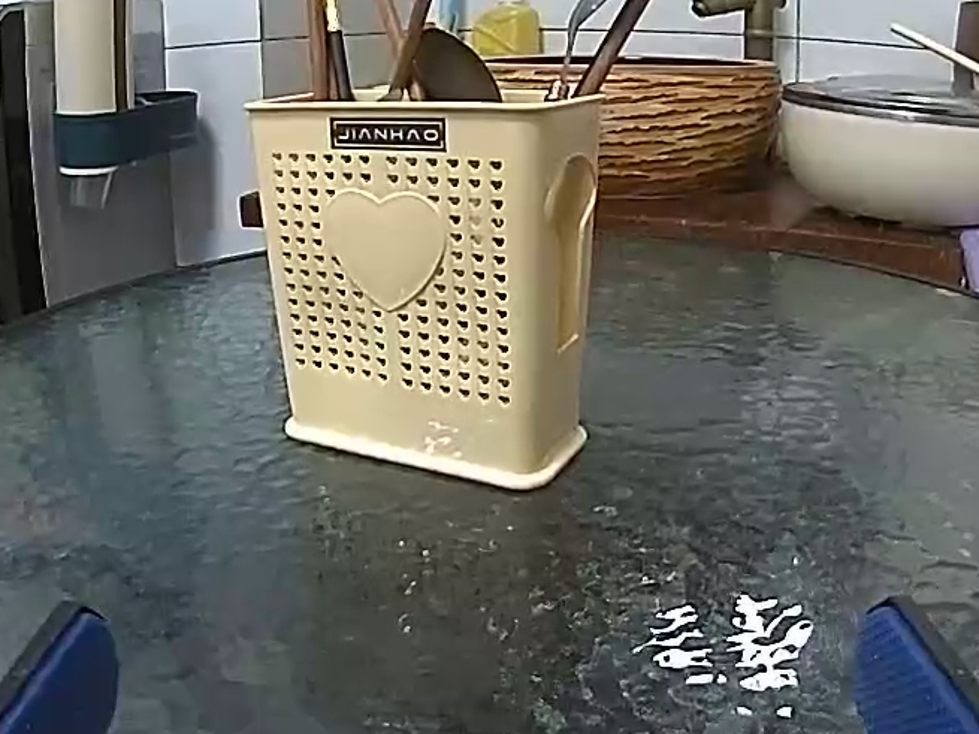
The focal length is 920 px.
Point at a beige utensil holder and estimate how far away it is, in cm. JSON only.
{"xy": [426, 235], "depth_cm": 35.6}
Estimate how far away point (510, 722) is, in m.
0.25
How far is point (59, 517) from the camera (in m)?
0.36
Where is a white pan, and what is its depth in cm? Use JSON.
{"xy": [875, 147], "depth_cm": 79.0}
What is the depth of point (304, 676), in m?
0.27
